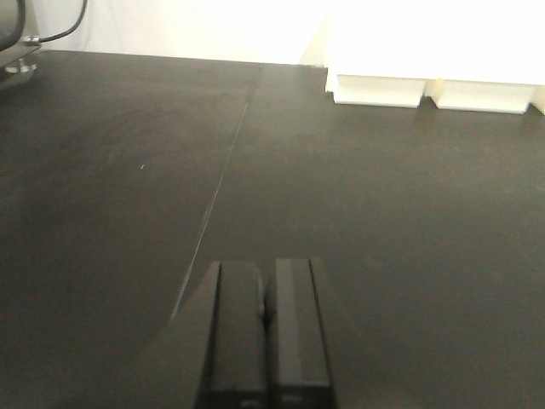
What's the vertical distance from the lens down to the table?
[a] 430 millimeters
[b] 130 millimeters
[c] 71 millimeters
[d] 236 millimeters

[d] 236 millimeters

